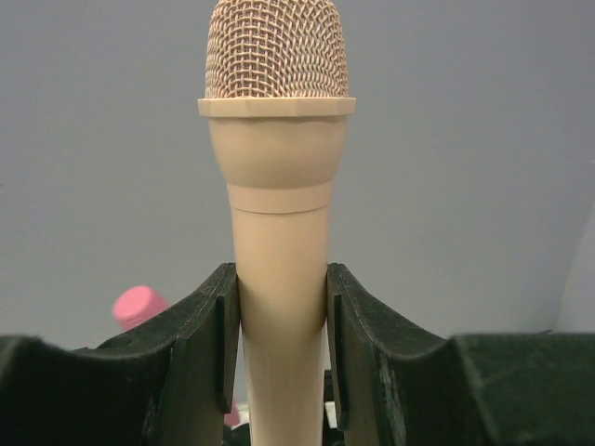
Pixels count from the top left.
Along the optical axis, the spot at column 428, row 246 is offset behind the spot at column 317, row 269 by 34.2 cm.
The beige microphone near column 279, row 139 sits 10.1 cm from the camera.
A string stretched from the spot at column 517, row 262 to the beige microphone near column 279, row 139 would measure 51.5 cm.
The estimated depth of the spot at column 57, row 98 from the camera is 31.6 cm.
